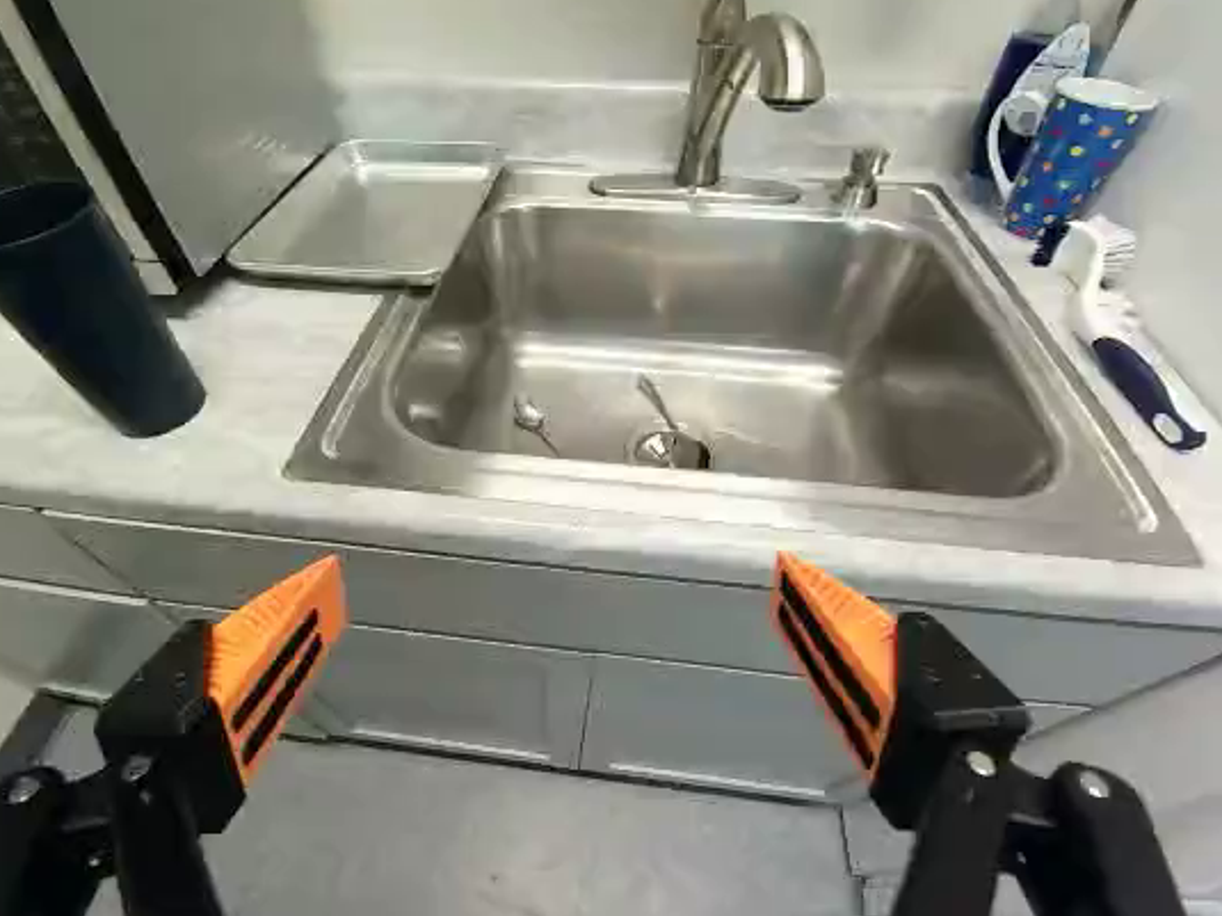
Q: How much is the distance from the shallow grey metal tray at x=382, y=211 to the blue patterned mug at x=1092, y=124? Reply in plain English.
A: Between the shallow grey metal tray at x=382, y=211 and the blue patterned mug at x=1092, y=124, the distance is 0.742m.
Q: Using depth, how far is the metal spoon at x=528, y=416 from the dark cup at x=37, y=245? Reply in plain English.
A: The 3D distance between the metal spoon at x=528, y=416 and the dark cup at x=37, y=245 comes to 0.492m.
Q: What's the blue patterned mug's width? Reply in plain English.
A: The blue patterned mug is approximately 0.082m in width.
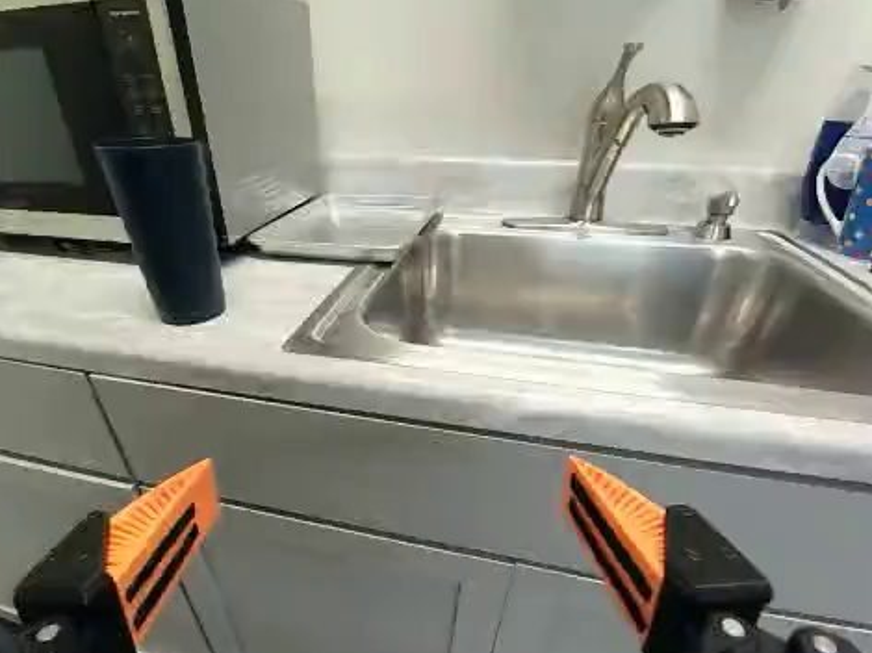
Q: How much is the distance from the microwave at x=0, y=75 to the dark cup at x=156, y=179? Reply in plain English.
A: Between the microwave at x=0, y=75 and the dark cup at x=156, y=179, the distance is 0.351m.
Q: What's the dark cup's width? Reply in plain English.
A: The dark cup is approximately 0.074m in width.
